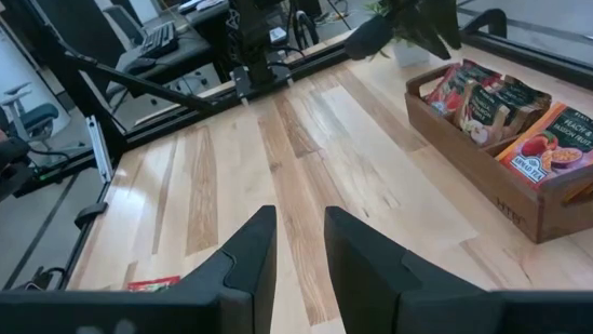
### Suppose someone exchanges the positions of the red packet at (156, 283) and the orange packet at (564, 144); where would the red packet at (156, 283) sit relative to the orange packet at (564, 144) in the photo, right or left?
Right

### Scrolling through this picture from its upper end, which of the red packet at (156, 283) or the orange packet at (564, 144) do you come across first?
The orange packet

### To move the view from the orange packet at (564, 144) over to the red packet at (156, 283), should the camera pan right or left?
Left

